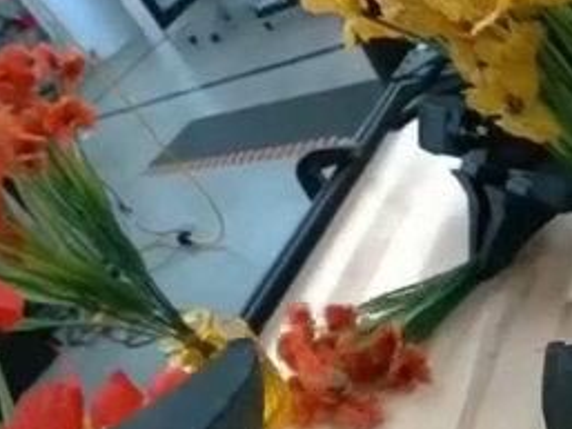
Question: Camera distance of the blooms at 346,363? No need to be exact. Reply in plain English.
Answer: The blooms at 346,363 appears at a camera distance of 0.5 m.

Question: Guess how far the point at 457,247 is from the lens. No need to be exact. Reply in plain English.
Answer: The depth of the point at 457,247 is 0.6 m.

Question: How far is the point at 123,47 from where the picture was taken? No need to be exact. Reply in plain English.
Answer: From where the picture was taken, the point at 123,47 is about 6.2 m away.

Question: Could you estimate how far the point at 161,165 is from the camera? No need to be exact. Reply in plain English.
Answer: From the lens, the point at 161,165 is about 4.0 m away.

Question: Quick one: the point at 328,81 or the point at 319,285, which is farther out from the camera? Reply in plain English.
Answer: Checking the point at 319,285 against the point at 328,81, the farther from the camera turns out to be the point at 328,81.

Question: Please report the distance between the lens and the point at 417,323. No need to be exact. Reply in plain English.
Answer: From the viewpoint of this photo, the point at 417,323 is 0.5 m away.

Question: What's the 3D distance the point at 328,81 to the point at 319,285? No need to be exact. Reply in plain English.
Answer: The Euclidean distance from the point at 328,81 to the point at 319,285 measures 3.0 m.

